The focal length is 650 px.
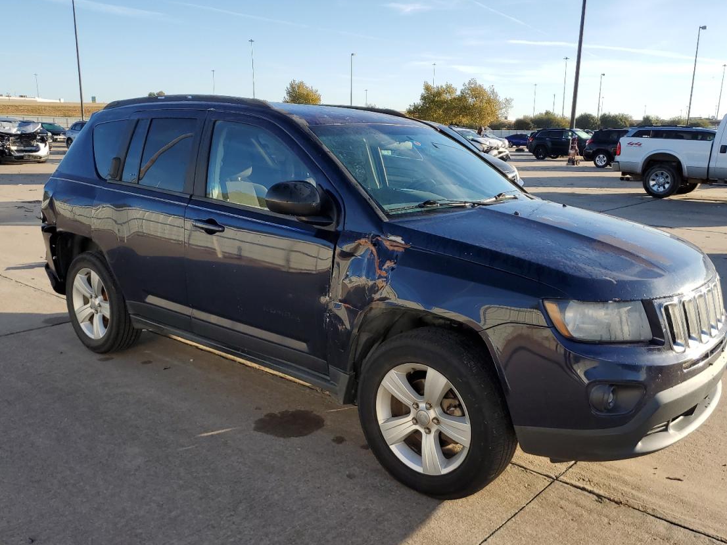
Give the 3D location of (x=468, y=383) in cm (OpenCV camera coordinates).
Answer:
(45, 48, 279)

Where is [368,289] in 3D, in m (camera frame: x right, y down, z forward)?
(0.02, 0.08, 3.12)

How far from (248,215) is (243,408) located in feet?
4.15

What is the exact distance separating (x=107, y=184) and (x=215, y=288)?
1.44 metres

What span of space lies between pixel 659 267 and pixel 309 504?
1.96 meters

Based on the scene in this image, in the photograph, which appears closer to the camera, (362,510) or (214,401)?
(362,510)

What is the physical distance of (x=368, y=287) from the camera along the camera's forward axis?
3119mm

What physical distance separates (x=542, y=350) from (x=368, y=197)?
1.20m

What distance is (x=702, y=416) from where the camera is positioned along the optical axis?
3.00 metres

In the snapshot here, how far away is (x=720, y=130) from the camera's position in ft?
49.6

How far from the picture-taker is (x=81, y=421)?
3.93 meters

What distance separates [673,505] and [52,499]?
2.97m

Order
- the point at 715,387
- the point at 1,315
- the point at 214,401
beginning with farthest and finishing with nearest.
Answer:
the point at 1,315, the point at 214,401, the point at 715,387

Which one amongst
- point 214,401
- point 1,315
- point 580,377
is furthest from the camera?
point 1,315

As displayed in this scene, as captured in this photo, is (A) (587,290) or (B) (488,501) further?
(B) (488,501)

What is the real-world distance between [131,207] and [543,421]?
10.0 ft

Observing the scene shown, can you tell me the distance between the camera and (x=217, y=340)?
4.00m

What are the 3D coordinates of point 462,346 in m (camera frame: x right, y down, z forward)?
(0.44, 0.33, 2.86)

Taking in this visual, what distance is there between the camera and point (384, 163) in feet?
12.3

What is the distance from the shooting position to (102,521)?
9.60ft

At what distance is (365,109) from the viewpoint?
14.7 ft

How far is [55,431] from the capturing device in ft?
12.5

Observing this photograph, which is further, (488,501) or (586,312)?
(488,501)
